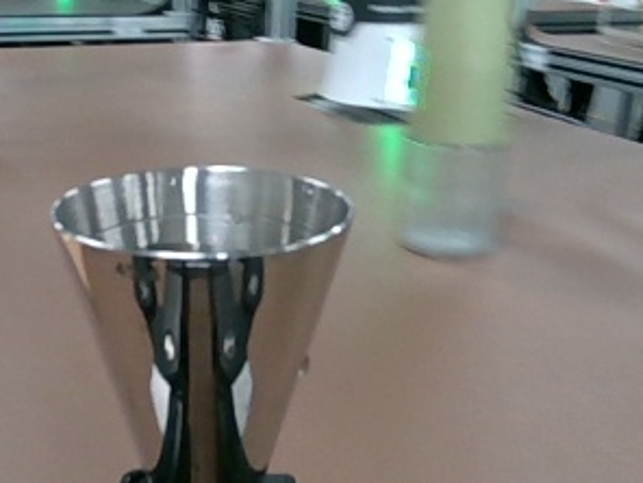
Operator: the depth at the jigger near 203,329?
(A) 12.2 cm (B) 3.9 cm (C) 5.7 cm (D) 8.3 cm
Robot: A
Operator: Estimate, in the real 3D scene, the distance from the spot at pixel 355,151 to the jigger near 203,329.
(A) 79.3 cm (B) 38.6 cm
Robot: A
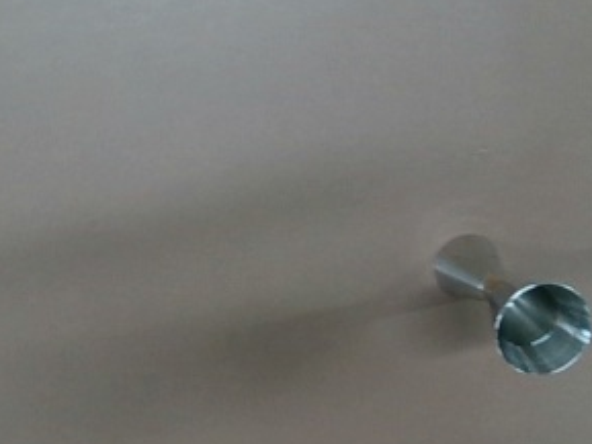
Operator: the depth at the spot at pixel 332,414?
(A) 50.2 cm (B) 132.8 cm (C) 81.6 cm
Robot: A
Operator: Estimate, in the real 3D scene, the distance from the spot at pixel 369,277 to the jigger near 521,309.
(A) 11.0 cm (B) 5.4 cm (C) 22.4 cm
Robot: A
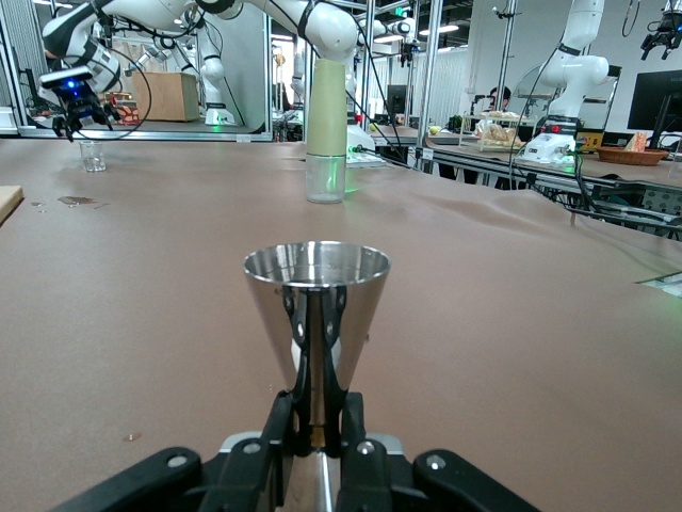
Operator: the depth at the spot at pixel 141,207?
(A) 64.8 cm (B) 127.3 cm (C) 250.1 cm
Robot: A
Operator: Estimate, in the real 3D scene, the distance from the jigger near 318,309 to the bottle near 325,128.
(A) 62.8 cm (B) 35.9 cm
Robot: A
